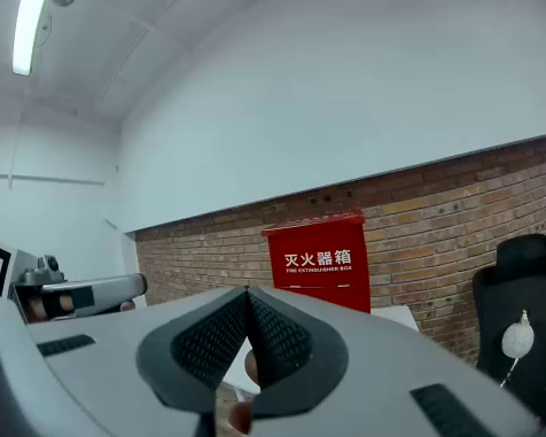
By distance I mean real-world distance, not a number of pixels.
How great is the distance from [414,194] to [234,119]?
1.125 metres

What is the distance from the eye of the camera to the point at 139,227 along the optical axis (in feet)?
5.313

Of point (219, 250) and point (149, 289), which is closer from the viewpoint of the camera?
point (219, 250)

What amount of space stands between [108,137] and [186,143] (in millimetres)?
1938

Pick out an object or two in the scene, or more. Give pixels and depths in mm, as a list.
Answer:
- red box (319,259): 581 mm

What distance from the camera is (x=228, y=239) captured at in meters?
1.254

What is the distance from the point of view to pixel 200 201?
1.168 meters

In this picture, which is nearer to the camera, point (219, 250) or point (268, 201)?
point (268, 201)

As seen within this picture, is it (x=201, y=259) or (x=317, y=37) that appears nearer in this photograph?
(x=317, y=37)

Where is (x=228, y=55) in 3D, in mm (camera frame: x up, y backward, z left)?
(1271, -977, 319)

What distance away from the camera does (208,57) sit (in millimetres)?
1066

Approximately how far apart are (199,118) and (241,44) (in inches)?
27.50

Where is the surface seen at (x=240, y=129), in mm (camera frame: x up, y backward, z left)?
(562, -983, 199)

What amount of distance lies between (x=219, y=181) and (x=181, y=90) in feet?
3.587

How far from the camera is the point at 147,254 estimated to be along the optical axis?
1.843m

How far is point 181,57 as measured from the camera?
122.6cm

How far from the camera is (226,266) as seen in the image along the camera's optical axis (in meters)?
1.282

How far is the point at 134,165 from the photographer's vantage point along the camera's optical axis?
1.631 metres
